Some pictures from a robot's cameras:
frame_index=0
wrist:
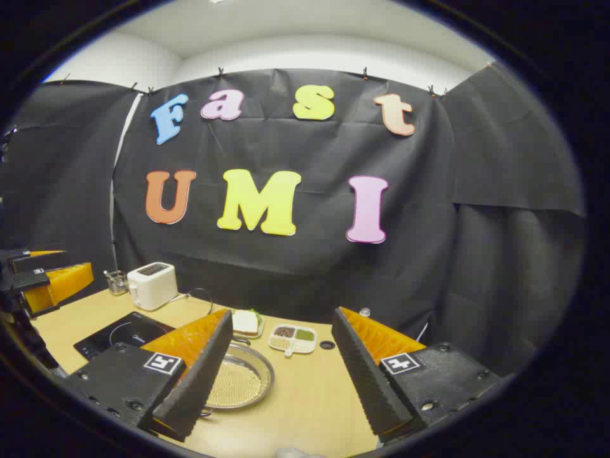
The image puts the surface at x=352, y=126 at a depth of 86 centimeters.
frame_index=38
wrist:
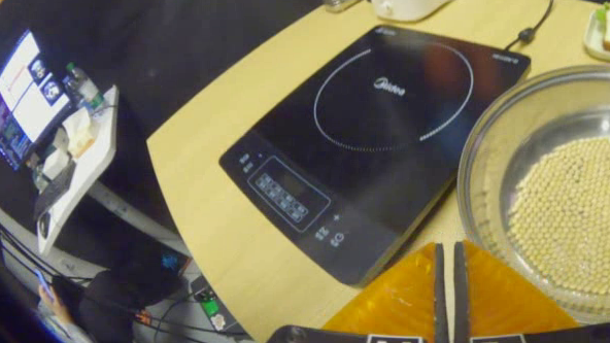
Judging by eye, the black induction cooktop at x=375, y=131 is 32 centimeters from the camera.
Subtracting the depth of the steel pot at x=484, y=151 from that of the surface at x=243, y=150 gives 14 centimeters.
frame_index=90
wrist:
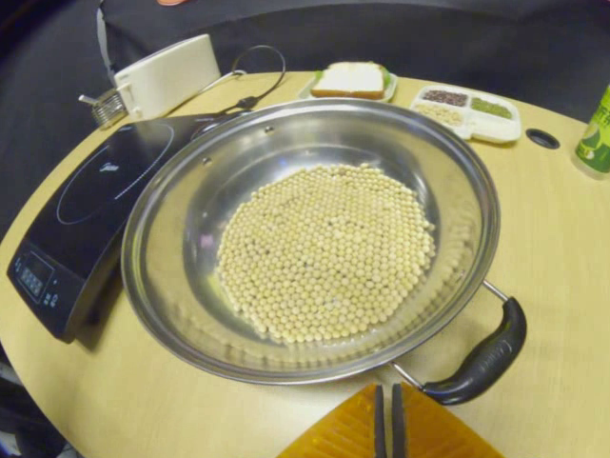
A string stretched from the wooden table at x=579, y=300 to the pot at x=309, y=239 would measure 24 centimeters.
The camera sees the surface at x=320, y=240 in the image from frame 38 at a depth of 28 centimeters.
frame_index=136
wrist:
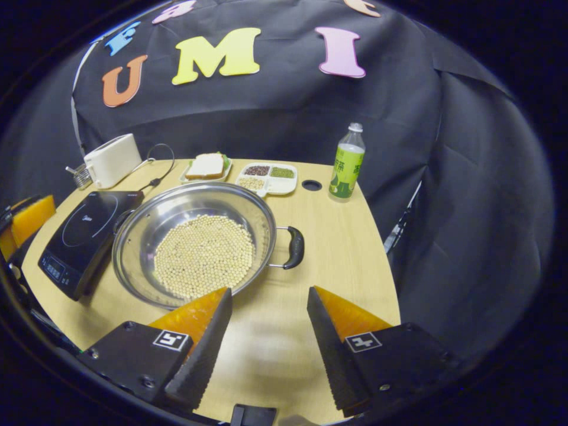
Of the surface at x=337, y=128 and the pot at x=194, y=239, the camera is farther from the surface at x=337, y=128.
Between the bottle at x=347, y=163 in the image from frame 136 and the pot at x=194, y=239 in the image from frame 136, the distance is 35 centimeters.
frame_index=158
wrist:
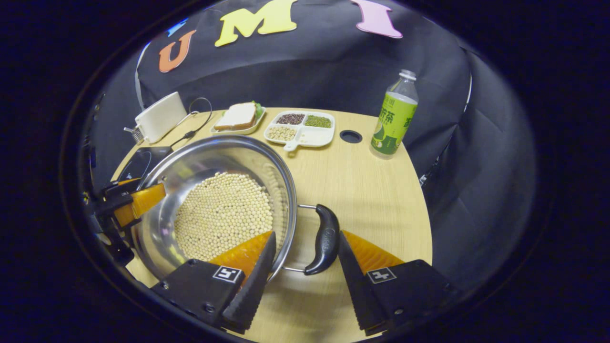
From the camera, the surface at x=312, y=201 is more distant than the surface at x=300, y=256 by 6 centimeters.
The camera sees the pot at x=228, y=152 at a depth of 23 centimeters.
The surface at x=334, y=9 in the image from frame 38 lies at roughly 64 centimeters from the camera.
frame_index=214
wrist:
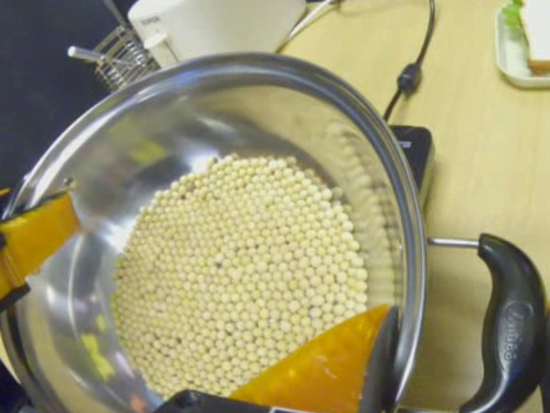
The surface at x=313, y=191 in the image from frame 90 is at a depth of 27 centimeters.
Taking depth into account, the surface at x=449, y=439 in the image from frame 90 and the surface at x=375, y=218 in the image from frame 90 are 19 centimeters apart.
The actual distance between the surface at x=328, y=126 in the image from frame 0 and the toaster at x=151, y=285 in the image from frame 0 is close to 110 centimeters.
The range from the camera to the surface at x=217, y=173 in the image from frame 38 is 46 centimeters.
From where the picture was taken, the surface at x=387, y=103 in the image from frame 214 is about 39 centimeters away.
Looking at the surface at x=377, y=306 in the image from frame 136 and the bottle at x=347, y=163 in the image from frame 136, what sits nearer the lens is the surface at x=377, y=306 in the image from frame 136.
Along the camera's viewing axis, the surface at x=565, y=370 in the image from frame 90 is 14 centimeters out.
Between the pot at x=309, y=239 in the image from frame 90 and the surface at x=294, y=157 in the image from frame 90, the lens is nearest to the pot at x=309, y=239 in the image from frame 90.
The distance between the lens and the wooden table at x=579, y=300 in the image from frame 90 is 18 centimeters.
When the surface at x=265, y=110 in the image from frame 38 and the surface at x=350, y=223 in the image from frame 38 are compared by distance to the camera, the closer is the surface at x=350, y=223 in the image from frame 38.
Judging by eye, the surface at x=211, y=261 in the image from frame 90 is 24 centimeters from the camera.
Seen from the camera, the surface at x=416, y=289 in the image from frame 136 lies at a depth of 64 centimeters.
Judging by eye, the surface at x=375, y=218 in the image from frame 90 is 24 centimeters from the camera.
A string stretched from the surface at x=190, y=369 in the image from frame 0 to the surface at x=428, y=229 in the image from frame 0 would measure 96 centimeters.
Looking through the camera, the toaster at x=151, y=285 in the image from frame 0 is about 59 centimeters away.
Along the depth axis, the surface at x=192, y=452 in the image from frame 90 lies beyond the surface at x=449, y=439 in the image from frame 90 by 9 centimeters.
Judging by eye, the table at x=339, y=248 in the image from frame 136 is 34 centimeters from the camera.
